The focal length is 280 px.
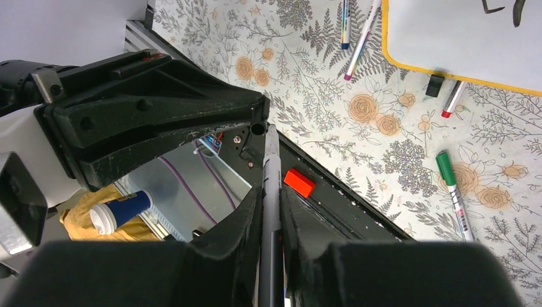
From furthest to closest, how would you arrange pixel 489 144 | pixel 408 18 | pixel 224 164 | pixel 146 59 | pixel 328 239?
pixel 224 164 > pixel 489 144 > pixel 408 18 > pixel 146 59 > pixel 328 239

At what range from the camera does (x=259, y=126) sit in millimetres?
202

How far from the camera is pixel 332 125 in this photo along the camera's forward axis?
0.415 metres

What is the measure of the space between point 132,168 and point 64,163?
0.038m

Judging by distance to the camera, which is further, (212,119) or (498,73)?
(498,73)

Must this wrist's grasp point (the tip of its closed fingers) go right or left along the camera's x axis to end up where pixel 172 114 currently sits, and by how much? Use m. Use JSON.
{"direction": "left", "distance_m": 0.066}

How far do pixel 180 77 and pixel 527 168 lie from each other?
1.205 ft

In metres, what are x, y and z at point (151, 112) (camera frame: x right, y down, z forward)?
(-0.078, -0.028, 0.175)

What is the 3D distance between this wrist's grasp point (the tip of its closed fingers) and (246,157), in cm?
39.1

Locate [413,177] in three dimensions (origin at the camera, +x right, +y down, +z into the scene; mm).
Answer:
(189, 28, 371)

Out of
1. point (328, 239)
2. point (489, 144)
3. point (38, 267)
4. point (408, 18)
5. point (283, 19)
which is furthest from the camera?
point (283, 19)

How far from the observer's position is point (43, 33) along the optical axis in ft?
1.721

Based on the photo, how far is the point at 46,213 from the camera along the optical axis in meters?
0.165

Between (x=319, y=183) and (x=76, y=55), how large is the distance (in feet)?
1.914

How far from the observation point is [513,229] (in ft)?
1.063

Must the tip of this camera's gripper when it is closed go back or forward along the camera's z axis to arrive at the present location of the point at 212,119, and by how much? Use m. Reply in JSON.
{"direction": "forward", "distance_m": 0.047}

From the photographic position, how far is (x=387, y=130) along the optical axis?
371mm

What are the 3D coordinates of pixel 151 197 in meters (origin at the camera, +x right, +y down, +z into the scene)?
(-0.367, 0.123, 0.829)

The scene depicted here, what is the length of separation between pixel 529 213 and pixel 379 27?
274mm

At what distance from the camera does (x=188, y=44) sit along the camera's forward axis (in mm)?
538

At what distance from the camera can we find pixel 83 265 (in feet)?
0.104

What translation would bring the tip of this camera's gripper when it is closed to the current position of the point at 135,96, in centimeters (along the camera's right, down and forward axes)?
(-8.4, -5.6, 2.1)

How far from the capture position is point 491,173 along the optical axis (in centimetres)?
31.8

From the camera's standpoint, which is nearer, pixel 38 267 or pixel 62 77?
pixel 38 267

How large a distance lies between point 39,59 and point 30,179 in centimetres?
55.2

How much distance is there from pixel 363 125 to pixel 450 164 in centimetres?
11.7

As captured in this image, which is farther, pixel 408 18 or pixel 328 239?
pixel 408 18
